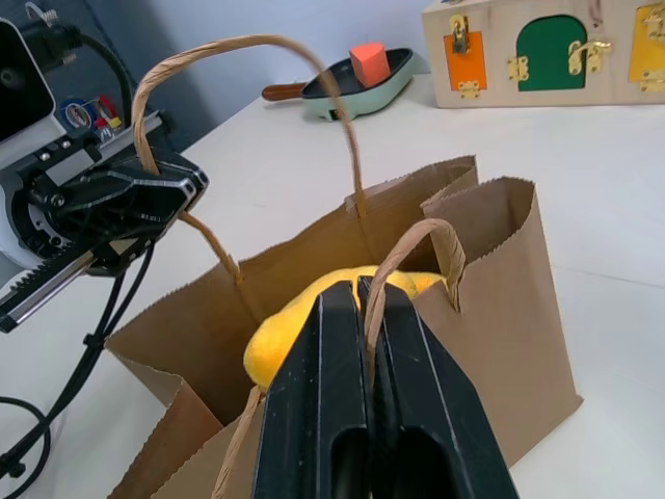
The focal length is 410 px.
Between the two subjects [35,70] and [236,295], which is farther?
[236,295]

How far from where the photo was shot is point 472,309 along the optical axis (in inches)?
5.71

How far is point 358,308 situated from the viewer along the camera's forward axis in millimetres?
79

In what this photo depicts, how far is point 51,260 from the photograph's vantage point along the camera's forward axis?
6.56 inches

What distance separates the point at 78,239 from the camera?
16.8cm

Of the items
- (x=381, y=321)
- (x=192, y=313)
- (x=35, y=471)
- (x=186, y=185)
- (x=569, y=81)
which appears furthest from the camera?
(x=569, y=81)

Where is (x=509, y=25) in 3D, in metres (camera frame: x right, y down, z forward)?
(0.208, -0.253, 0.459)

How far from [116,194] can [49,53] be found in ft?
0.259

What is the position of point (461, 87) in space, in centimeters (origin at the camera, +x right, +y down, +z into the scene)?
(18.0, -21.2, 53.8)

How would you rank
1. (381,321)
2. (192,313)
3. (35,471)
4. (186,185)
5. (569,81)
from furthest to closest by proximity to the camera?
(569,81), (35,471), (192,313), (186,185), (381,321)

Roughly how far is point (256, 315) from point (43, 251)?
110mm

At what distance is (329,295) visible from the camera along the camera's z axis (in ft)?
0.266

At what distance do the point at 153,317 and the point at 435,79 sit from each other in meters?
0.488

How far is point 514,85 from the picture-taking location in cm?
50.1

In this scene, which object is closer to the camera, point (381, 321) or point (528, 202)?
point (381, 321)

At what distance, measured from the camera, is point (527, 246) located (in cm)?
15.1

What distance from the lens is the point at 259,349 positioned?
7.21 inches

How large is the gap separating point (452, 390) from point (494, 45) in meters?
0.527

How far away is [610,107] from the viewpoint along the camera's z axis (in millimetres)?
455

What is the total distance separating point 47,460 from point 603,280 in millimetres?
453

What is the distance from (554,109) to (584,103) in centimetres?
3.2

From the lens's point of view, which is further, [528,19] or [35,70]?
[528,19]

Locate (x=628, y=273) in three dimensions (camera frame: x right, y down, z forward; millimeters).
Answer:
(209, 18, 280)
